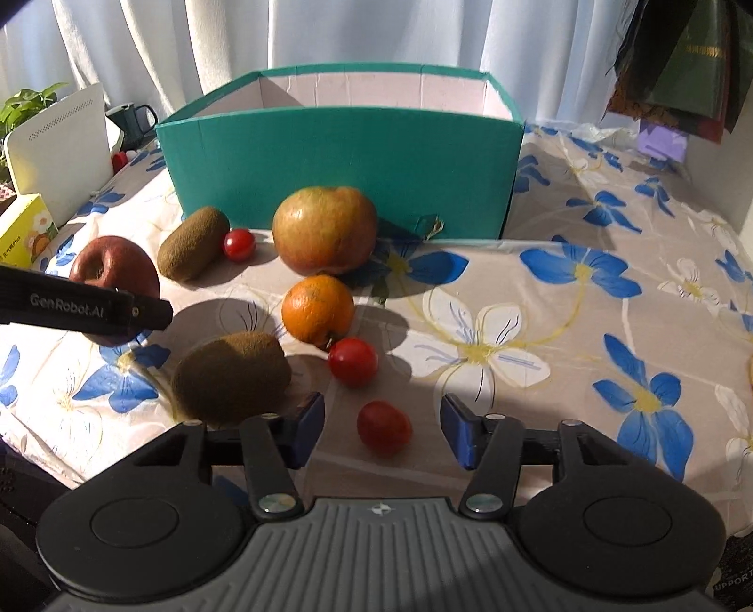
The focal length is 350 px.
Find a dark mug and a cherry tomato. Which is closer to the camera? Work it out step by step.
Dark mug: pixel (130, 124), depth ≈ 46.5 cm
Cherry tomato: pixel (384, 427), depth ≈ 15.7 cm
Compare the depths: 15.7 < 46.5
Closer: cherry tomato
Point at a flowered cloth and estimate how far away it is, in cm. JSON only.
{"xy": [564, 301], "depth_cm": 23.1}
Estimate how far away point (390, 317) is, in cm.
22.4
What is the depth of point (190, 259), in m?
0.230
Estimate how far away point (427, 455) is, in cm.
16.6
